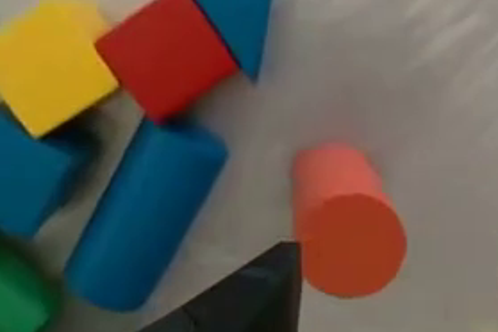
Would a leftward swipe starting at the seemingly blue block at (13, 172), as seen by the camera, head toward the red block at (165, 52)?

no

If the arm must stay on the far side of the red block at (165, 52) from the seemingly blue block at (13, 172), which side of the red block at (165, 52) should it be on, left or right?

right

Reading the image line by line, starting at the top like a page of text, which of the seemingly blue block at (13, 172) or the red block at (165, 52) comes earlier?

the red block

